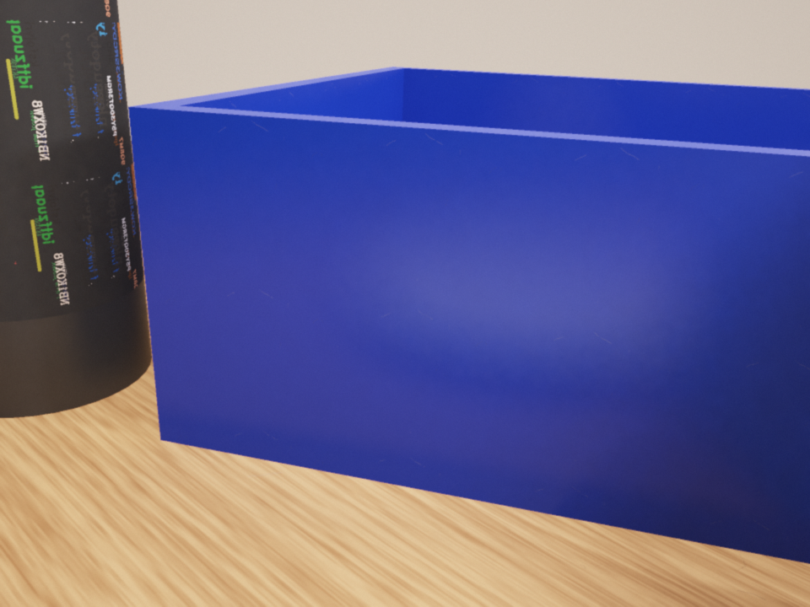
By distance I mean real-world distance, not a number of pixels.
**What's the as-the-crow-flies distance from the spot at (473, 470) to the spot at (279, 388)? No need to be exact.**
0.07 m or so.

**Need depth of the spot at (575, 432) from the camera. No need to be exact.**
It's roughly 0.22 m from the lens.

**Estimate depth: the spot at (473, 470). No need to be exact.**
0.24 m.

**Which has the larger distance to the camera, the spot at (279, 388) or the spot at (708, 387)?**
The spot at (279, 388).

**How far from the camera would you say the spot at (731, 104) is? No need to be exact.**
Roughly 0.44 m from the viewpoint.

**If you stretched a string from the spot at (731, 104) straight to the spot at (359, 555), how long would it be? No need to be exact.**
Best guess: 0.37 m.

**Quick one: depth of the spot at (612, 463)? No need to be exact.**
Depth: 0.22 m.

